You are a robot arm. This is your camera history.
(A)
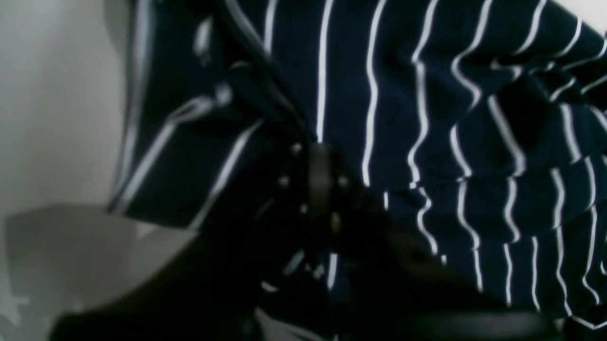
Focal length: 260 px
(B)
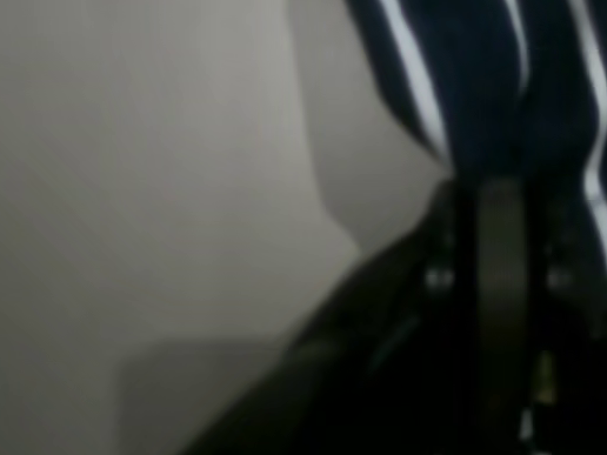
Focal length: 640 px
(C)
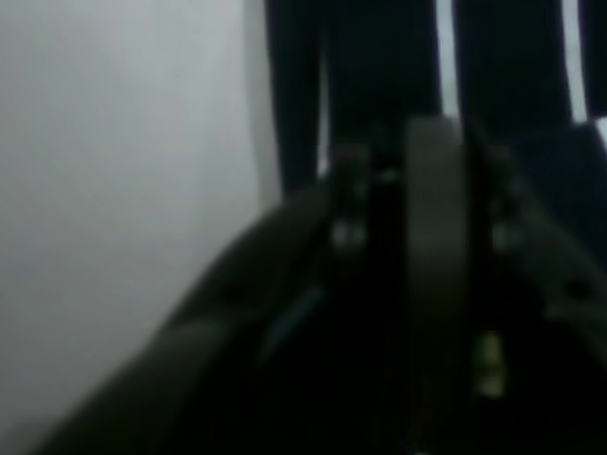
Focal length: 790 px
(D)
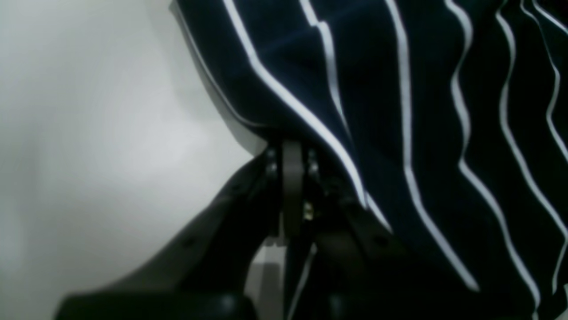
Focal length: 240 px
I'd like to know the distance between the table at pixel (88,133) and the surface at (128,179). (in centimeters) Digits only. 3.3
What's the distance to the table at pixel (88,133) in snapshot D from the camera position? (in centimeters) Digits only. 13.0
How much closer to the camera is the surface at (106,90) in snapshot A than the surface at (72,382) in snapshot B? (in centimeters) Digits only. 6.2
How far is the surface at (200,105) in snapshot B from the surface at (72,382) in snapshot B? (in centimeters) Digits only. 7.7
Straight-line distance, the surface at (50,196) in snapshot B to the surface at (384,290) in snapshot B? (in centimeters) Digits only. 11.4
